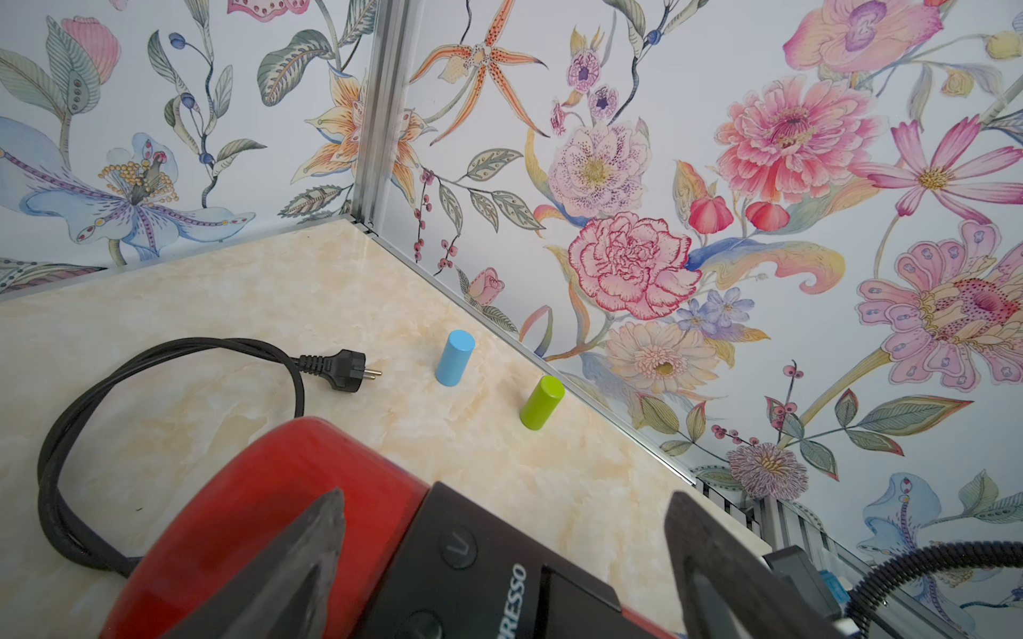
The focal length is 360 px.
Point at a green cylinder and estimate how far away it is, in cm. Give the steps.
Position in the image: (549, 391)
Opposite edges: (525, 426), (558, 379)
Size in the image = √((558 - 525)² + (426 - 379)²) = 57 px
Actual size ≈ 6.4 cm
Depth = focal length × actual size / size in the image = 360 × 6.4 / 57 = 40.4 cm
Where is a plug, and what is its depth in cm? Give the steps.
Position in the image: (342, 369)
Opposite edges: (296, 362), (379, 376)
Size in the image = √((379 - 296)² + (376 - 362)²) = 84 px
Actual size ≈ 7.8 cm
Depth = focal length × actual size / size in the image = 360 × 7.8 / 84 = 33.4 cm
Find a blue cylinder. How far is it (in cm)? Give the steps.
Position in the image: (460, 344)
Opposite edges: (445, 385), (465, 332)
Size in the image = √((465 - 445)² + (385 - 332)²) = 57 px
Actual size ≈ 6.2 cm
Depth = focal length × actual size / size in the image = 360 × 6.2 / 57 = 39.2 cm
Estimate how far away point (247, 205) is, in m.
0.46
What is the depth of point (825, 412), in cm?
41.7
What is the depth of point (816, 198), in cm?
35.4
